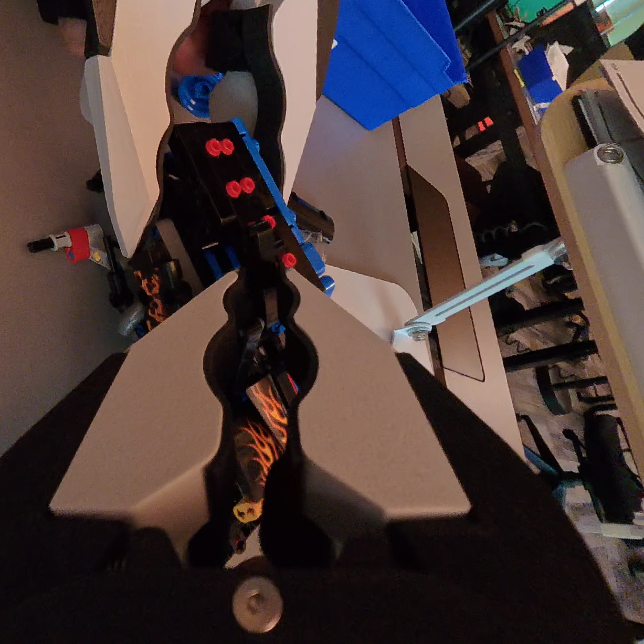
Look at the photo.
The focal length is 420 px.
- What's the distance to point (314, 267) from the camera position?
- ~16.6 cm
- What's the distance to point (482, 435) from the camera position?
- ~8.1 cm
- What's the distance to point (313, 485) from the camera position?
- ~7.2 cm
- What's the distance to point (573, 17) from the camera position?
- ~252.9 cm
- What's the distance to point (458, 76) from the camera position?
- ~41.5 cm
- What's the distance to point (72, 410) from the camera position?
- ~7.3 cm
